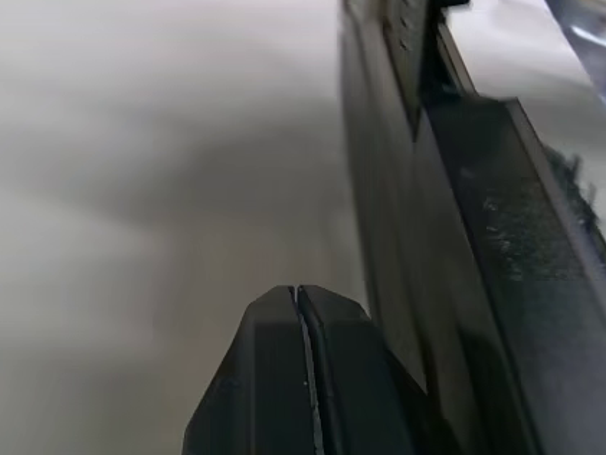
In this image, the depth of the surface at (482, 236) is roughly 7.0 cm.
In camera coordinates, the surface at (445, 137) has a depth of 8.4 cm.
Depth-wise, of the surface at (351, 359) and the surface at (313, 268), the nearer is the surface at (351, 359).
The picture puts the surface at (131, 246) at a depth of 15.7 cm.
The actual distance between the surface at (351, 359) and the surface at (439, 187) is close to 2.8 cm.
